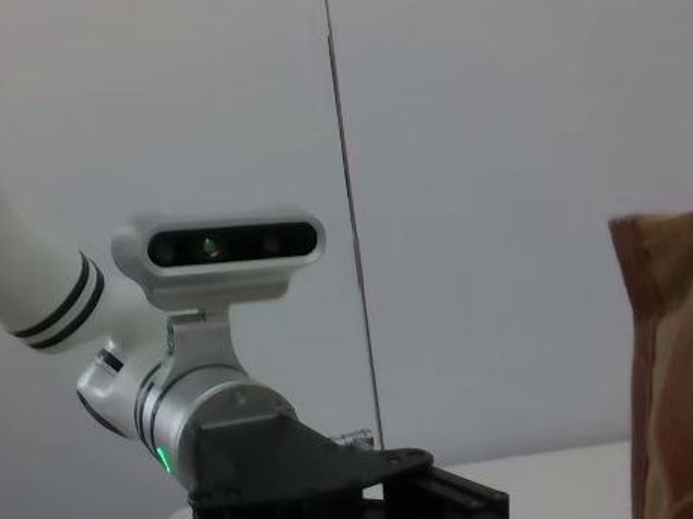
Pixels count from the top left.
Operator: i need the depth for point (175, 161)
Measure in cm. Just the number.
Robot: 78.8
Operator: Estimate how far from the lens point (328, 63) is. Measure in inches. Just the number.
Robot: 30.8
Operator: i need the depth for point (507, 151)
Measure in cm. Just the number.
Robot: 79.6
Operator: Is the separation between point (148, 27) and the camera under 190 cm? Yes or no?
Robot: Yes
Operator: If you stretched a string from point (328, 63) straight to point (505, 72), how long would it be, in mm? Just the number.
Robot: 150
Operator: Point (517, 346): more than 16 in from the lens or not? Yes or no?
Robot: Yes
